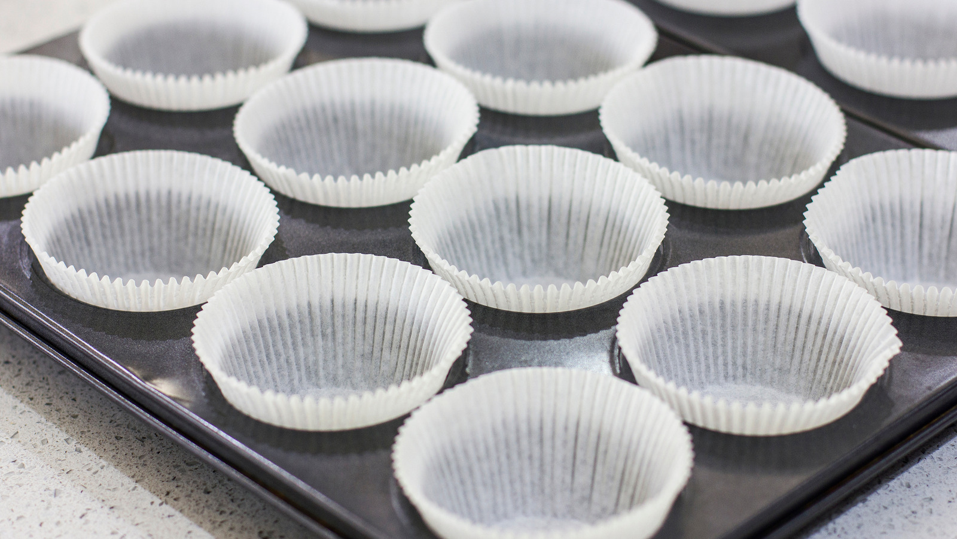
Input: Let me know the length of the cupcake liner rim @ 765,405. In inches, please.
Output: 2.4 in
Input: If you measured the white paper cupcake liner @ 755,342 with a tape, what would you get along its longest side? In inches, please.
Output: 2.9 in
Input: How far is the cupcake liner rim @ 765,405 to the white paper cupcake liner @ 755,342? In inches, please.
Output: 2.1 in
